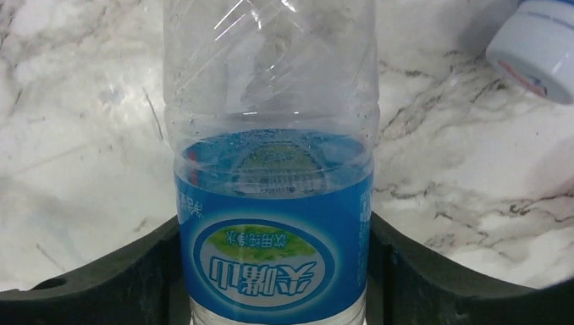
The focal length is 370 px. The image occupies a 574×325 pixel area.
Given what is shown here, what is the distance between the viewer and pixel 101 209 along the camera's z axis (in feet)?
0.51

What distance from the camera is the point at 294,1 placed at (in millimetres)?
130

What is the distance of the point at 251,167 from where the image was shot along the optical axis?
0.09 metres

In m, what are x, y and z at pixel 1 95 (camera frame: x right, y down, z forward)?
(-0.108, -0.025, 0.140)

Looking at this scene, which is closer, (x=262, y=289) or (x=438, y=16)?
(x=262, y=289)

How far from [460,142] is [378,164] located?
35mm

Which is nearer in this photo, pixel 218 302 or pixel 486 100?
pixel 218 302

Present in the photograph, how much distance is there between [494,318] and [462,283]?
0.083ft

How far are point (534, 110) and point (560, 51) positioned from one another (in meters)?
0.05

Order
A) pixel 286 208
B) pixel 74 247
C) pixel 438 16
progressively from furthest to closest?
pixel 74 247, pixel 438 16, pixel 286 208

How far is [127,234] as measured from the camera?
0.523ft

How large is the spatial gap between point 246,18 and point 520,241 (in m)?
0.15

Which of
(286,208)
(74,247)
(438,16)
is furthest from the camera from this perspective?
(74,247)

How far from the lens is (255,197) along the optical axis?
9.1 centimetres

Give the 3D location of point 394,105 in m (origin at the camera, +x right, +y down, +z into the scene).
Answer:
(0.042, -0.023, 0.144)

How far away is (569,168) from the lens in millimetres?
154

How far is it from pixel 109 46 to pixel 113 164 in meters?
0.05

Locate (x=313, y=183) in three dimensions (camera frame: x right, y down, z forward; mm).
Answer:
(7, 5, 93)

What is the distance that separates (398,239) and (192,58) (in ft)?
0.31

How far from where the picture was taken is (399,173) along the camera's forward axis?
153 mm

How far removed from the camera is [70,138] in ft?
0.48

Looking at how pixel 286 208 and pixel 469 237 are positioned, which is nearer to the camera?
pixel 286 208

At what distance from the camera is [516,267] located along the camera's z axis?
16.9cm
